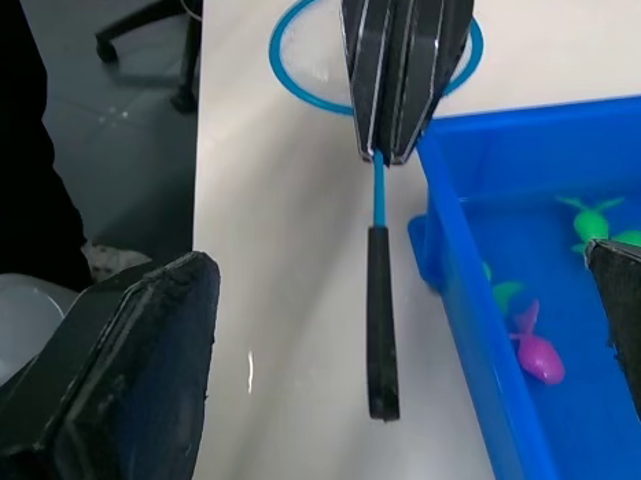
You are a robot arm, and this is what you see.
[request] How far off is point 207,78 from whoever took this picture (centimeters)? Return JSON.
[reply] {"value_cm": 40.1}
[request] Where along the depth axis is point 590,266, counting from the camera (centimeters)? Return JSON.
[reply] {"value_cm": 10.0}
[request] How far from the camera would you say point 426,169 is (centimeters)? Return JSON.
[reply] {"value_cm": 24.0}
[request] Depth of point 523,394 from the viewer (centimeters)? Return JSON.
[reply] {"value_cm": 18.4}
[request] What's the as-the-crow-flies distance from point 523,394 to point 354,8 (centimeters)? Return JSON.
[reply] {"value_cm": 13.7}
[request] Give the depth of point 354,8 relative to the camera. Give it in centimeters. Return JSON.
[reply] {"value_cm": 12.9}
